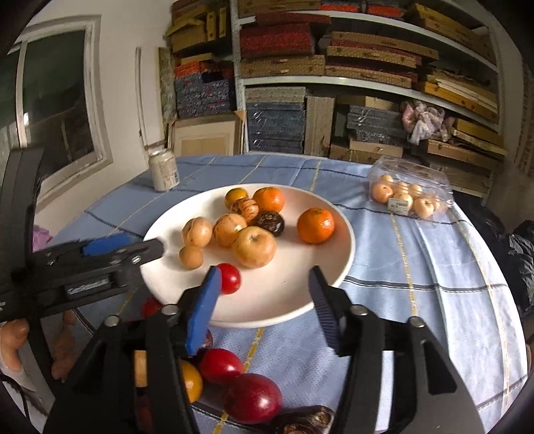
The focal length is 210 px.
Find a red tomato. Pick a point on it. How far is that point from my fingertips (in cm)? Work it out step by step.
Where the fingertips would meet: at (265, 276), depth ≈ 12.9 cm
Red tomato: at (230, 273), depth ≈ 17.7 cm
Ahead = object depth − fingertip depth = 17.7 − 12.9 = 4.8 cm
Right of the fingertips ≈ -3.1 cm
Down from the fingertips ≈ 1.1 cm
Straight-line distance = √(ahead² + right² + down²) = √(4.8² + (-3.1)² + 1.1²) = 5.8 cm
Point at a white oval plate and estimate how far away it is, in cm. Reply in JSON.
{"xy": [273, 294], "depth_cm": 19.3}
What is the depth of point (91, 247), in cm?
15.1
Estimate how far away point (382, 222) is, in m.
0.295
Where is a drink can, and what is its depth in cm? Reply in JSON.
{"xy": [162, 162], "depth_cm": 39.8}
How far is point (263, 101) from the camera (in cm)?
117.0
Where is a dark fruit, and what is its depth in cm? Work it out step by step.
Location: (269, 220)
Edges: (259, 214), (283, 229)
Span in pixels = √((283 − 259)² + (229 − 214)²) = 28 px
Actual span ≈ 3.6 cm
Depth = focal length × actual span ÷ span in pixels = 210 × 3.6 ÷ 28 = 27.0 cm
